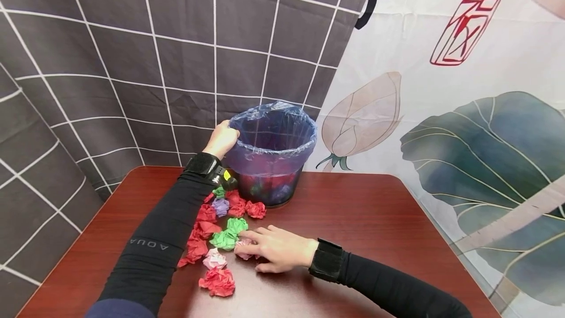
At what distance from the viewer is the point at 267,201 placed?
24.44 inches

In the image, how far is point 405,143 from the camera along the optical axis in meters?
0.721

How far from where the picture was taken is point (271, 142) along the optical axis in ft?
2.272

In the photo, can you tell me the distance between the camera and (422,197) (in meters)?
0.748

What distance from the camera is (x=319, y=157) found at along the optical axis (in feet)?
2.491

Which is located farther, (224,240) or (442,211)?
(442,211)

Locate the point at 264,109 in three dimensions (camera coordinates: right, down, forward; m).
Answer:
(-0.044, -0.160, 0.600)

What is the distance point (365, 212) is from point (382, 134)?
0.286 meters

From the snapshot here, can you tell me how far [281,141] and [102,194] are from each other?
61.9 cm

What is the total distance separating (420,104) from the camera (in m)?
0.613

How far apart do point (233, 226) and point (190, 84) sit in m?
0.418

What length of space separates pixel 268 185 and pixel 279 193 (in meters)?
0.067

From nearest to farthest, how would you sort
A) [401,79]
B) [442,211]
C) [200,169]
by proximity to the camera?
[200,169] → [401,79] → [442,211]

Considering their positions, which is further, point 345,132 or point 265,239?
point 345,132

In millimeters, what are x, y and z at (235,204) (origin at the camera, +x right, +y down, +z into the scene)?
(-127, 148, 605)

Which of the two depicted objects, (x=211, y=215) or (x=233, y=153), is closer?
(x=233, y=153)

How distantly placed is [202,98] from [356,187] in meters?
0.598

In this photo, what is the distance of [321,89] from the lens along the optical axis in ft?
1.890

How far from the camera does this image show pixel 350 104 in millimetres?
608

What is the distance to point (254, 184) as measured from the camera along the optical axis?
1.875 ft

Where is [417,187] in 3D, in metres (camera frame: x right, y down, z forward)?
(0.510, 0.118, 0.769)

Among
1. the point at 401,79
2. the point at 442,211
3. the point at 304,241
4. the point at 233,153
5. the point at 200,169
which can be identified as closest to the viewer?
the point at 200,169

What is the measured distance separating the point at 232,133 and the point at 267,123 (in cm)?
20.5
